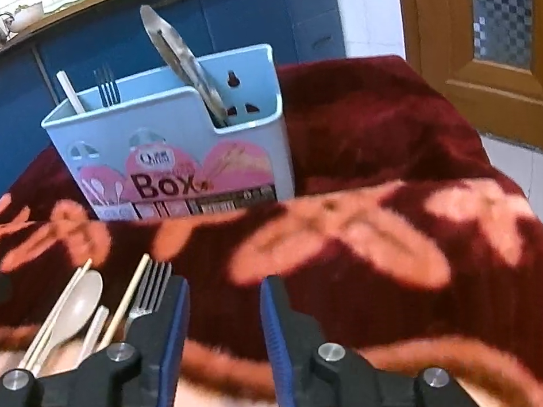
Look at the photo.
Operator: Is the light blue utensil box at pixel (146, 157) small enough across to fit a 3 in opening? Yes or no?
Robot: No.
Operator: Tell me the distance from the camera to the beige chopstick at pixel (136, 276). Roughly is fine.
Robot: Approx. 9 in.
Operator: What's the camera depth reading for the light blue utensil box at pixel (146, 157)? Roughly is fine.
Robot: Approx. 10 in.
